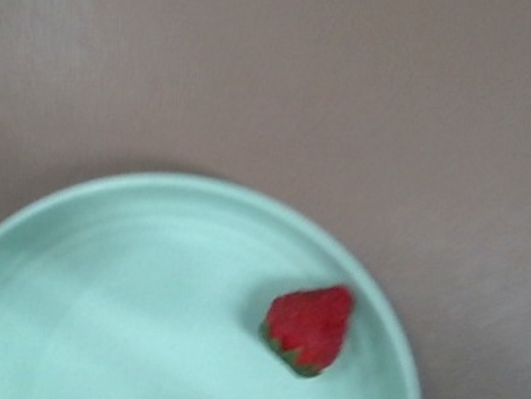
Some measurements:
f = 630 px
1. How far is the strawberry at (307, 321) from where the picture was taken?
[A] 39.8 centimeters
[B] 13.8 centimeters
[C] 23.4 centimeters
C
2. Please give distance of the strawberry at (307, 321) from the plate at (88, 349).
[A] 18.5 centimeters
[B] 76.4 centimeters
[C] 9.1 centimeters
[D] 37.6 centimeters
C
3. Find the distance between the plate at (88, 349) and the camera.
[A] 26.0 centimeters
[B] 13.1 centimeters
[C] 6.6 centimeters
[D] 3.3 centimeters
A
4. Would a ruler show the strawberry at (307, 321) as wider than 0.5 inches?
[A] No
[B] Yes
B
